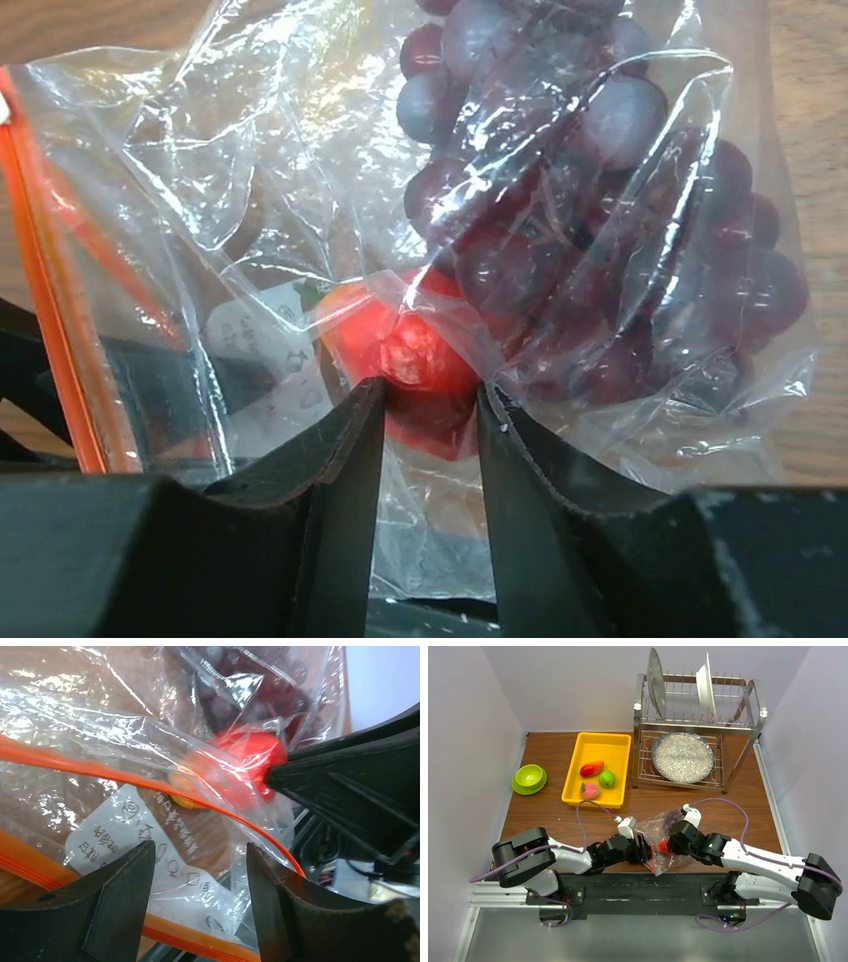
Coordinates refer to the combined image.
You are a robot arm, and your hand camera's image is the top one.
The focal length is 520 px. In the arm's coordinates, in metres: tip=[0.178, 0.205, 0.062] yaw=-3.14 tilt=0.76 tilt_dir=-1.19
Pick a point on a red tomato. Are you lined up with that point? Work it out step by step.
Red tomato: pixel (398, 348)
Where the gripper would land, going straight down: (430, 390)
Error right in the image ≈ -0.006 m
Error up in the image ≈ 0.013 m
Image right, in the arm's axes = (cos(yaw), sin(yaw)) = (cos(-3.14), sin(-3.14)) = (-1.000, -0.002)
Image up, in the arm's axes = (-sin(yaw), cos(yaw)) = (0.002, -1.000)
Move = error right × image right + error up × image up = -0.006 × (-1.000, -0.002) + 0.013 × (0.002, -1.000) = (0.006, -0.013) m
New position = tip + move = (0.178, 0.205) + (0.006, -0.013) = (0.184, 0.192) m
Length of the move = √(0.006² + (-0.013)²) = 0.014 m
Lined up (within 0.02 m)? 0.014 < 0.02, so yes
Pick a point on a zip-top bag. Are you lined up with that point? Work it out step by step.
Zip-top bag: pixel (199, 159)
Where the gripper would land, going straight down: (430, 390)
Error right in the image ≈ -0.110 m
Error up in the image ≈ 0.071 m
Image right, in the arm's axes = (cos(yaw), sin(yaw)) = (cos(-3.14), sin(-3.14)) = (-1.000, -0.002)
Image up, in the arm's axes = (-sin(yaw), cos(yaw)) = (0.002, -1.000)
Move = error right × image right + error up × image up = -0.110 × (-1.000, -0.002) + 0.071 × (0.002, -1.000) = (0.110, -0.071) m
New position = tip + move = (0.178, 0.205) + (0.110, -0.071) = (0.288, 0.134) m
Length of the move = √(0.110² + (-0.071)²) = 0.131 m
Lined up (within 0.02 m)? 0.131 ≥ 0.02, so no
